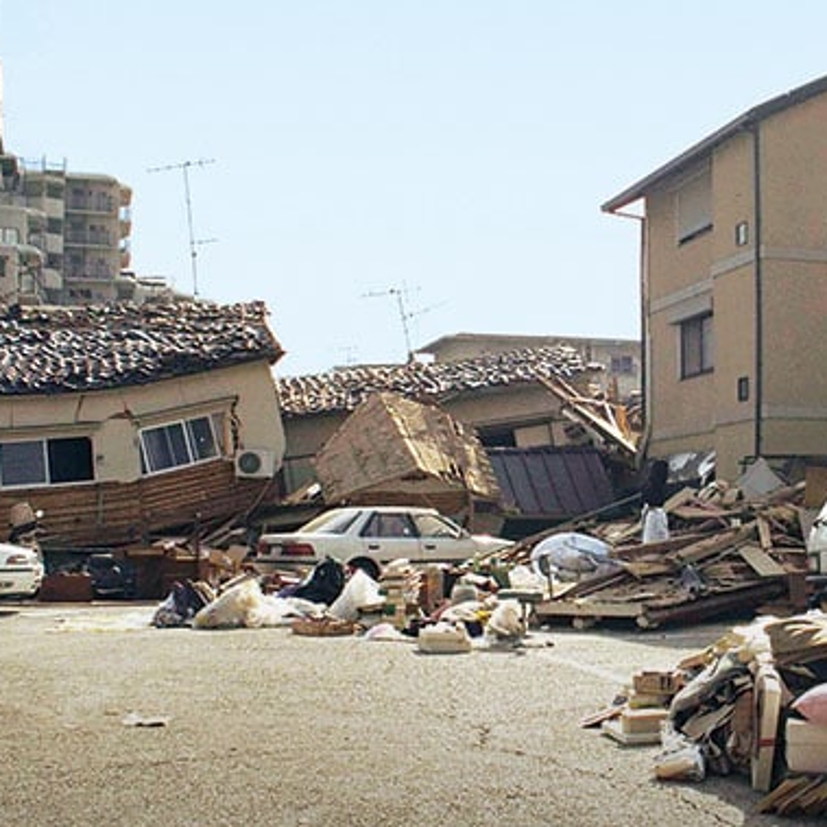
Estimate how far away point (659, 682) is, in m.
7.602
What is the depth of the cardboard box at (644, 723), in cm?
713.3
